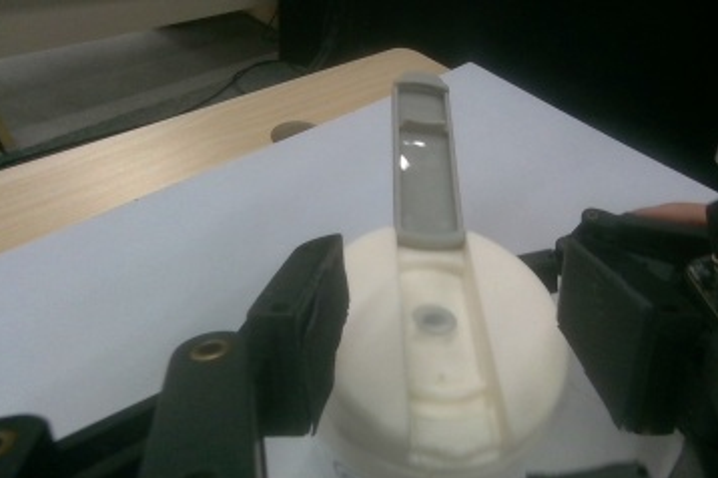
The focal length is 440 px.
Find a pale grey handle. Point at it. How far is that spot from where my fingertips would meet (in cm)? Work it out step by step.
Where the fingertips would meet: pixel (450, 266), depth ≈ 11.2 cm
Pale grey handle: pixel (428, 207), depth ≈ 15.8 cm
Forward = object depth - fingertip depth = 15.8 - 11.2 = 4.6 cm
Right of the fingertips ≈ -0.4 cm
Down from the fingertips ≈ -1.8 cm
Distance = sqrt(forward^2 + right^2 + down^2) = sqrt(4.6^2 + (-0.4)^2 + (-1.8)^2) = 5.0 cm
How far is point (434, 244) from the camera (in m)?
0.149
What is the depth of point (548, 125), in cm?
46.1
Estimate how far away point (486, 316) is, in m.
0.131
